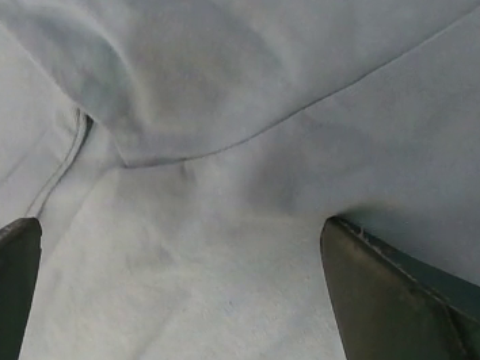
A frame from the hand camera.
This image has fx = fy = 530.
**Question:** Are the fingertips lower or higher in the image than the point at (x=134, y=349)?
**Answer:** Higher.

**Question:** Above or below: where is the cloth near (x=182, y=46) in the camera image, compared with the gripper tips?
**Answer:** Above.

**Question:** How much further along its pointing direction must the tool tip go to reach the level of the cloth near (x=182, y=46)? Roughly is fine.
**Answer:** 4 centimetres.

